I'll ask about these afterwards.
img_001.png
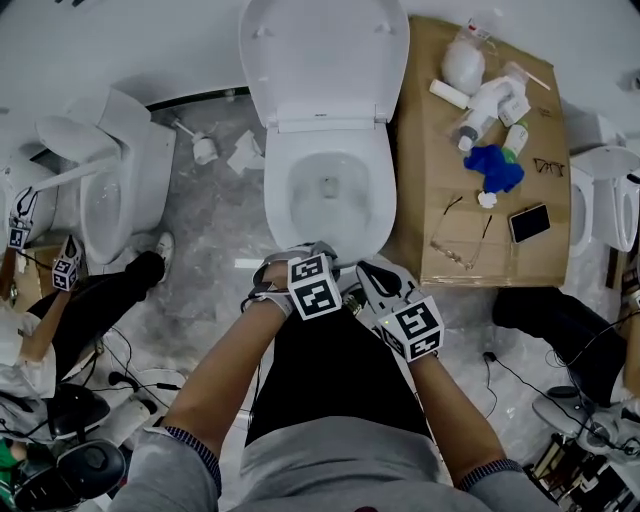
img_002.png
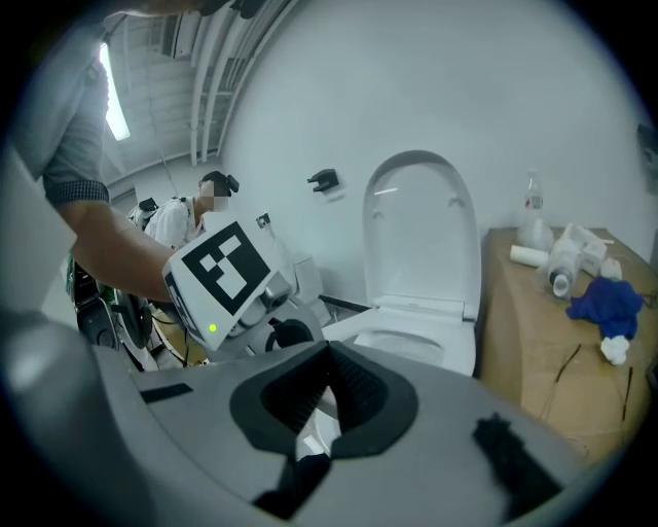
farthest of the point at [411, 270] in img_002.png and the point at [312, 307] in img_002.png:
The point at [312, 307] in img_002.png.
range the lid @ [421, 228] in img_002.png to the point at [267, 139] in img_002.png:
146 cm.
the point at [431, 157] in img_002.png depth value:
36 cm.
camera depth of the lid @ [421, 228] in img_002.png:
45 cm.
